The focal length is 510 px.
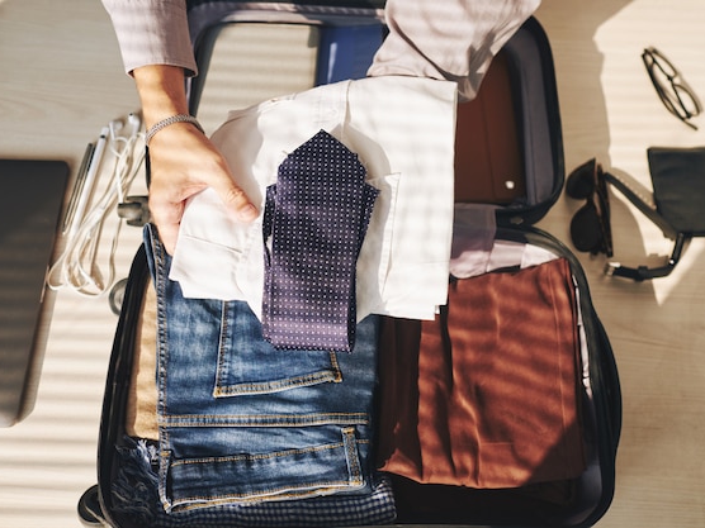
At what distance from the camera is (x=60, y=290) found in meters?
0.76

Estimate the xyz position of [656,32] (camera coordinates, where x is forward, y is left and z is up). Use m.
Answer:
(0.91, -0.55, 0.42)

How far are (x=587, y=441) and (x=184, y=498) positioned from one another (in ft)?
1.61

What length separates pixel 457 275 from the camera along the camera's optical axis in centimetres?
72

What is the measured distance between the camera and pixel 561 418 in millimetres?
621

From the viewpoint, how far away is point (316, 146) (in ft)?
1.94

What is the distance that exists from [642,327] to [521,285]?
24cm

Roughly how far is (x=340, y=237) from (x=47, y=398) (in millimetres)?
496

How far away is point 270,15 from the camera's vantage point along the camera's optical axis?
86cm

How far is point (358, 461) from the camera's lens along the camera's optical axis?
0.60 meters

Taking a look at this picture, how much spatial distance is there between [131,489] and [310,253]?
36 centimetres

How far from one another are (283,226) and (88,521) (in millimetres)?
435

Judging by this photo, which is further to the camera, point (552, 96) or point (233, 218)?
point (552, 96)

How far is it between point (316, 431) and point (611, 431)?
370mm

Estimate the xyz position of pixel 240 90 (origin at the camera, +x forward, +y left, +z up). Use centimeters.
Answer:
(82, 18, 28)

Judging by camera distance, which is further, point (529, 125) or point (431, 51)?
point (529, 125)

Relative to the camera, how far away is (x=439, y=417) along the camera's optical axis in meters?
0.64

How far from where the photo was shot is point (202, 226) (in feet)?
1.93

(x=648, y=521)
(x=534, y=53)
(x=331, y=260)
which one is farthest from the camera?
(x=534, y=53)

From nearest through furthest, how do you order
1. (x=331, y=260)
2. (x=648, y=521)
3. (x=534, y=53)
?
(x=331, y=260) < (x=648, y=521) < (x=534, y=53)

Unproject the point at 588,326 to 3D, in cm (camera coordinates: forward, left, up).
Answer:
(64, -30, -8)

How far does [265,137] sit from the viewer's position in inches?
24.6

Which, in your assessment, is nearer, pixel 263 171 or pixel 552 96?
pixel 263 171
